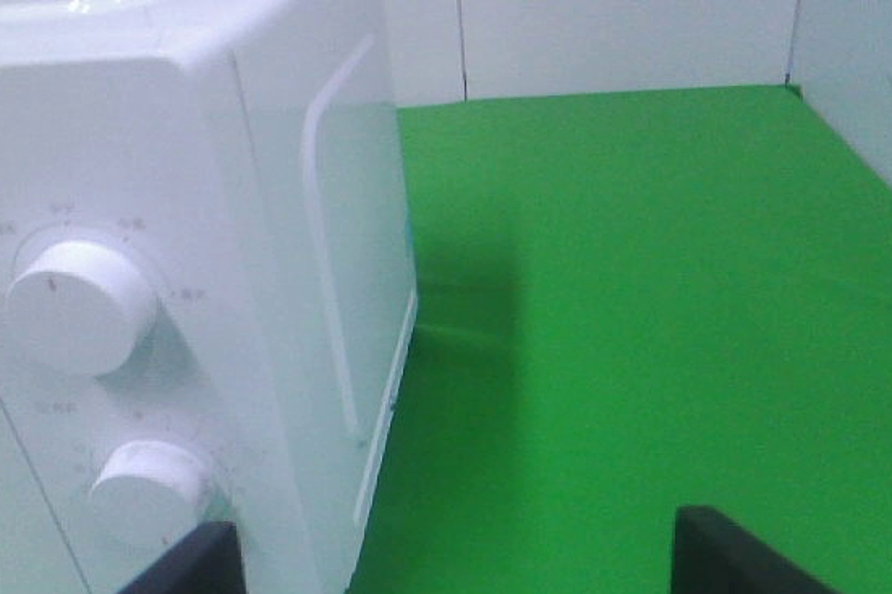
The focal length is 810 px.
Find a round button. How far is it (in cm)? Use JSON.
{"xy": [81, 308], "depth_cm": 23.0}
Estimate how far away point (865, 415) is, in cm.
47.6
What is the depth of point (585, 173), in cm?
81.9
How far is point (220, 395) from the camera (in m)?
0.260
